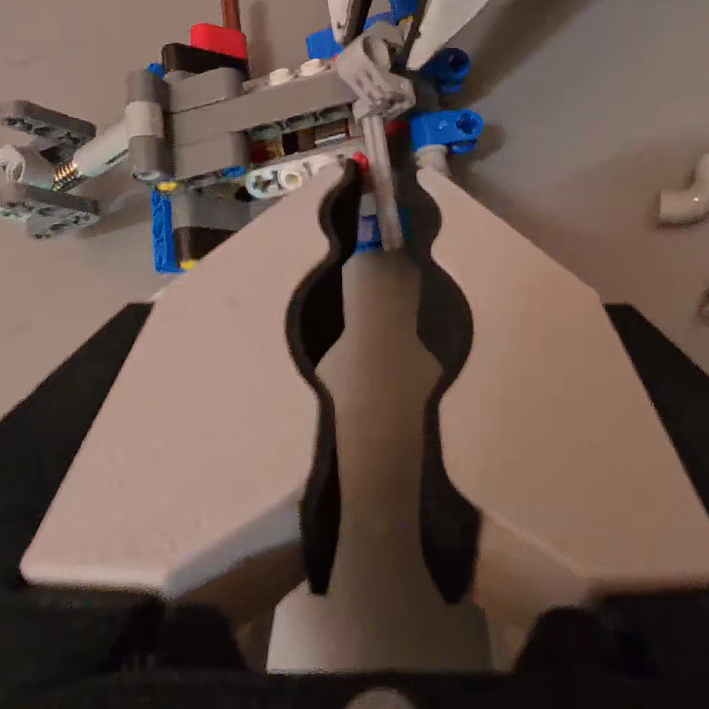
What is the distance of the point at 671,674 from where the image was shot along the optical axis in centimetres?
6.1

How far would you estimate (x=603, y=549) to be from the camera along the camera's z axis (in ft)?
0.227

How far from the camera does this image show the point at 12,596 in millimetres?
68

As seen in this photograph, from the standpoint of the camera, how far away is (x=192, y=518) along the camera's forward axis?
0.073 metres

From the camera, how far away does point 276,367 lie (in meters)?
0.088

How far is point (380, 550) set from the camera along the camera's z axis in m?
0.163

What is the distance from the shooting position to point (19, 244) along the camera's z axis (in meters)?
0.198

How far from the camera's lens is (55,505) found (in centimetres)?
7.5

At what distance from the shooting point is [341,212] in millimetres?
120
